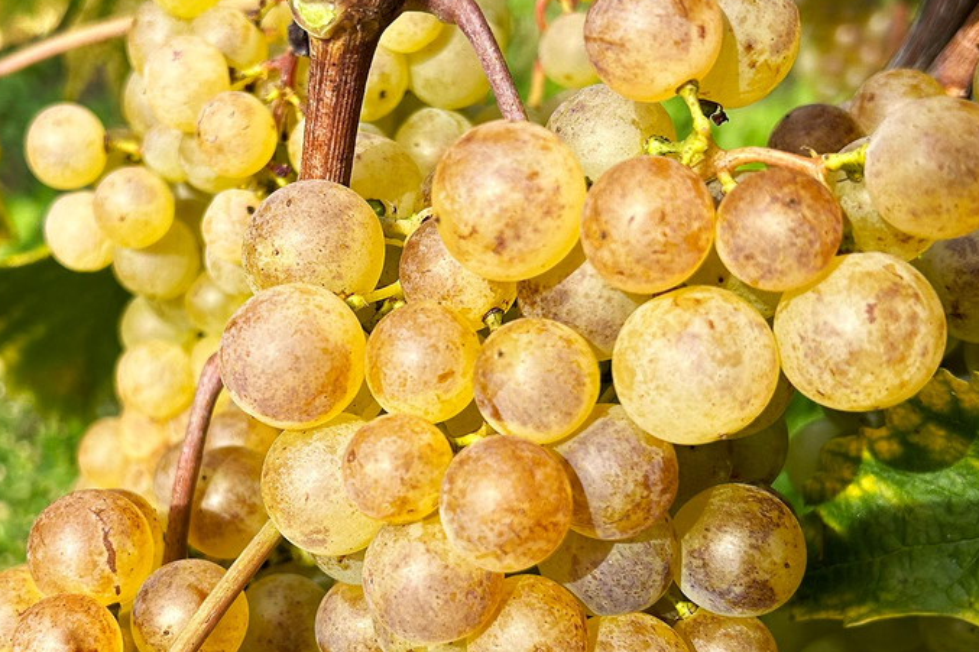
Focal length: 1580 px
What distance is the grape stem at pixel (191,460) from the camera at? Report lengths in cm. 18.5 cm
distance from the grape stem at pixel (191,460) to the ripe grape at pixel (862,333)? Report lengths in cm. 8.2 cm
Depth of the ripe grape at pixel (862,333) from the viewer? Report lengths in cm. 14.7 cm
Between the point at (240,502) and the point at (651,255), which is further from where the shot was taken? The point at (240,502)
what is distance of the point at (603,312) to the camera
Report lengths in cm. 16.0 cm
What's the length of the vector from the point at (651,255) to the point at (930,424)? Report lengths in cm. 4.9 cm
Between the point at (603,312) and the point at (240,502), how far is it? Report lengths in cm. 5.4 cm
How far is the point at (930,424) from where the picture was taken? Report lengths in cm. 17.9 cm
